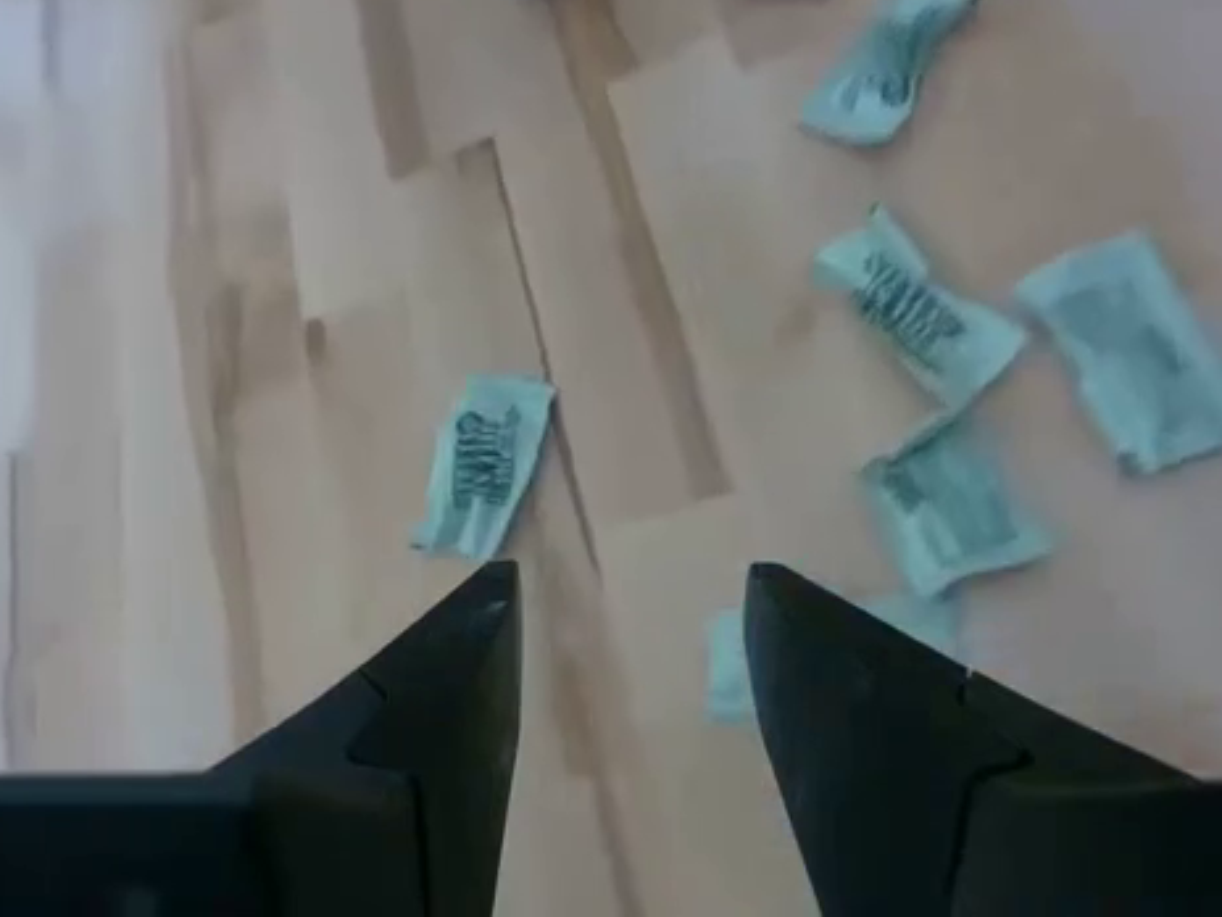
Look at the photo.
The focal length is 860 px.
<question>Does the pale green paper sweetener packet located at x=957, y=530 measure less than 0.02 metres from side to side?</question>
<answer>nope</answer>
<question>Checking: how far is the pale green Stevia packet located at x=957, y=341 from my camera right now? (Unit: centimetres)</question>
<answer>22.7 centimetres</answer>
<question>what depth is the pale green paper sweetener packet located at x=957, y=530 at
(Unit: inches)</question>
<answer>8.4 inches</answer>
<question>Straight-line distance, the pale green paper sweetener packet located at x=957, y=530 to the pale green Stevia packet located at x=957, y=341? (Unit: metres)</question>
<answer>0.052 metres</answer>
